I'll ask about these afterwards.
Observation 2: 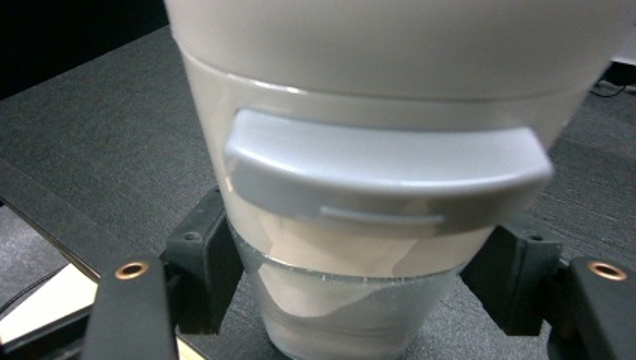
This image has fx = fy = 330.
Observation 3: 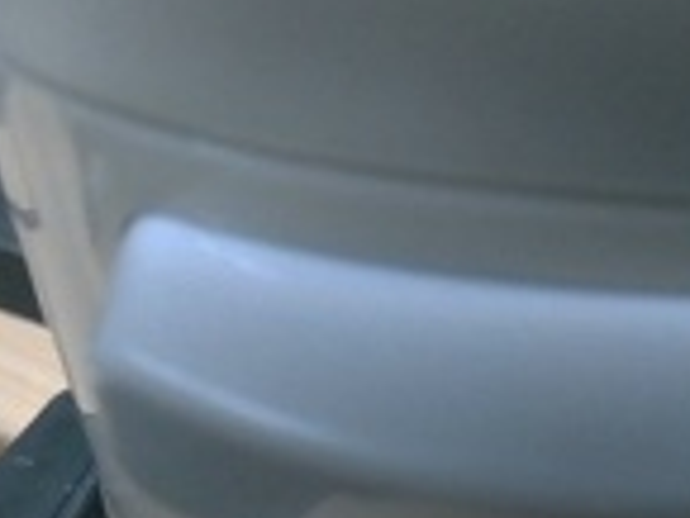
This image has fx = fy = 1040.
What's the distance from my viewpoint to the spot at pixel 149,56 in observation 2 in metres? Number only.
0.343
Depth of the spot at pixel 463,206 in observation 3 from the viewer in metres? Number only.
0.046
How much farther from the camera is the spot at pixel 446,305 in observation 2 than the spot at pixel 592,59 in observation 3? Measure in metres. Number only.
0.130
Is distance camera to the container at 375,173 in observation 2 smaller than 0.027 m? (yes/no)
no
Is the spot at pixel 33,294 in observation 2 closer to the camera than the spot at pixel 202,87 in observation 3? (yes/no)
no
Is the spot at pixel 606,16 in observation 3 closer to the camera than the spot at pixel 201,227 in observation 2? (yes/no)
yes
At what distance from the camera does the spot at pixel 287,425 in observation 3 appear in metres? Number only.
0.049
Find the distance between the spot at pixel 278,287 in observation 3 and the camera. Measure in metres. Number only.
0.050
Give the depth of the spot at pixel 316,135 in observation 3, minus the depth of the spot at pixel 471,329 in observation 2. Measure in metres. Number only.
-0.117
